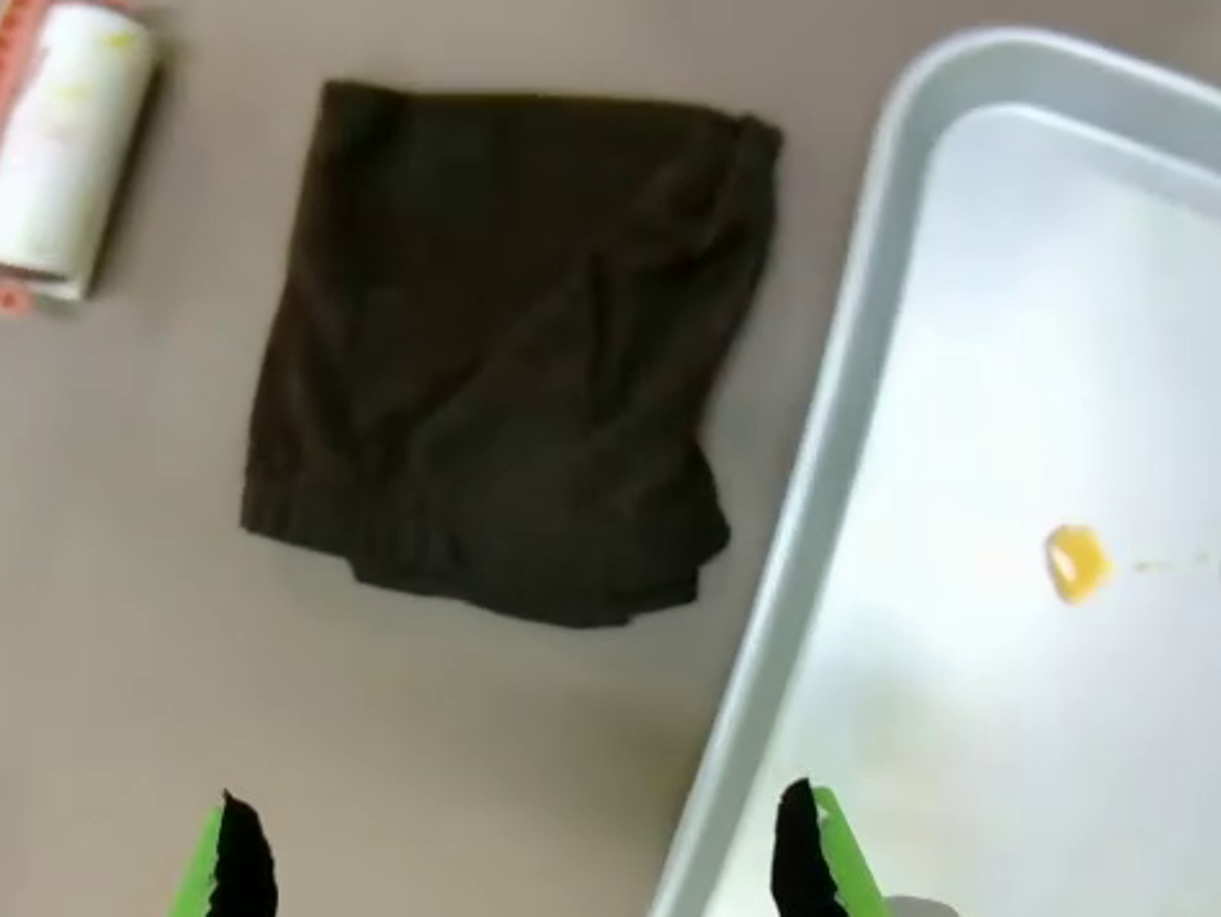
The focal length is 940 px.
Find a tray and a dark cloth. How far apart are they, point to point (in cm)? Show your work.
Tray: at (1103, 315), depth: about 23.3 cm
Dark cloth: at (495, 382), depth: about 28.3 cm
Offset across the image: about 18.2 cm
Depth offset = 28.3 - 23.3 = 5.0 cm
Total distance = sqrt(offset across the image^2 + depth offset^2) = sqrt(18.2^2 + 5.0^2) = 18.9 cm
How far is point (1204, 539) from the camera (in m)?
0.224
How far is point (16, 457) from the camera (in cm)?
37.2
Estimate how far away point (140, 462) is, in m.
0.349
